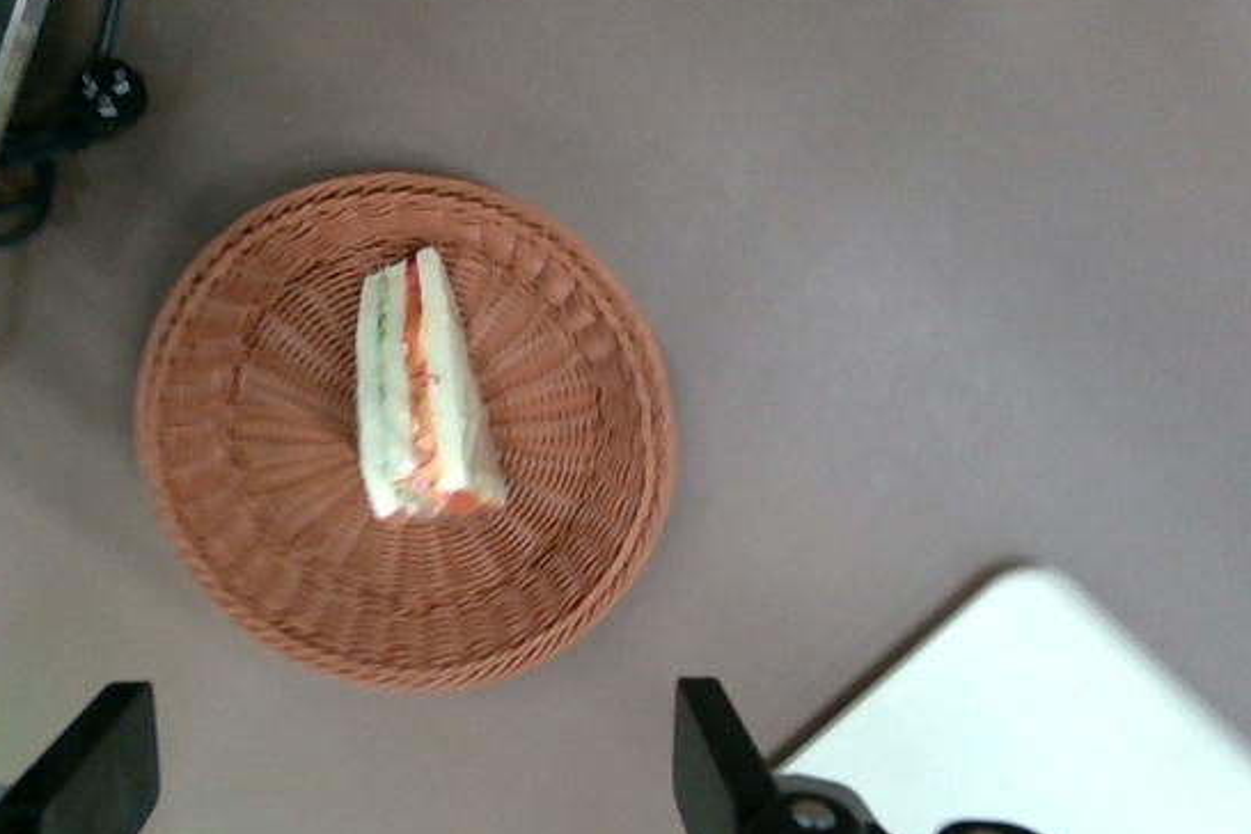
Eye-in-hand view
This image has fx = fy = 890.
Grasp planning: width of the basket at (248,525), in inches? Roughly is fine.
12in
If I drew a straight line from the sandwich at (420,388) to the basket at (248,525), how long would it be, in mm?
172mm
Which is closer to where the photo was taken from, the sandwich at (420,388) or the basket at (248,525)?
the sandwich
